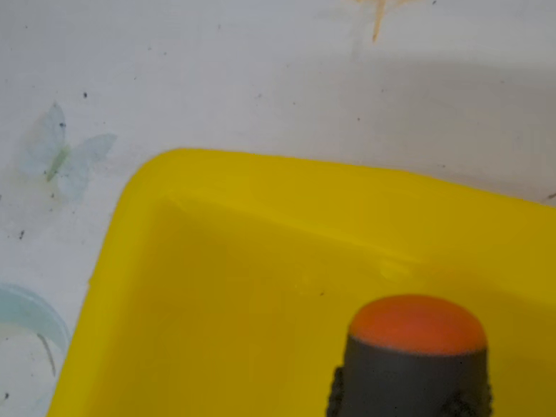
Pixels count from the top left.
Q1. From the camera, how far is the spot at (238, 120) (cm)? Just the number.
A1. 20.5

Q2. Depth of the spot at (148, 86) from the viewer (cm)? Just the number.
A2. 22.9

Q3. In terms of depth, which comes first from the camera: the spot at (39, 395) or the spot at (507, 33)?
A3. spot at (507, 33)

Q4. Based on this photo, what's the distance between the spot at (131, 275) and the spot at (39, 395) (cm)? Just the number.
A4. 11.3

Q5. What's the additional depth of the spot at (13, 295) compared with the spot at (131, 275) (cm)? Just the number.
A5. 10.4

